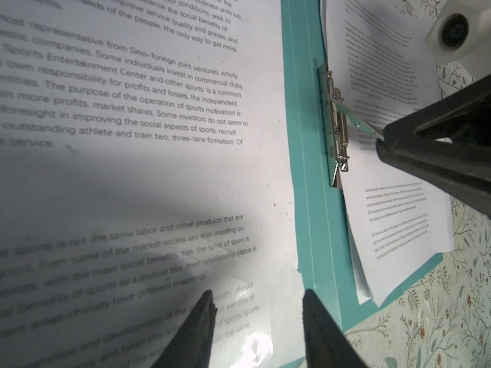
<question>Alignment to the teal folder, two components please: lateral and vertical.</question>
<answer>49 millimetres right and 1 millimetre up</answer>
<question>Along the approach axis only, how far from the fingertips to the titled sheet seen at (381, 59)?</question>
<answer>208 millimetres</answer>
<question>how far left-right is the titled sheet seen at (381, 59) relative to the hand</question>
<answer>145 millimetres right</answer>
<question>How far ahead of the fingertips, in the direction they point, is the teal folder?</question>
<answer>72 millimetres</answer>
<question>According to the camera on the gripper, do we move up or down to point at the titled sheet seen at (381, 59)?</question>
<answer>up</answer>
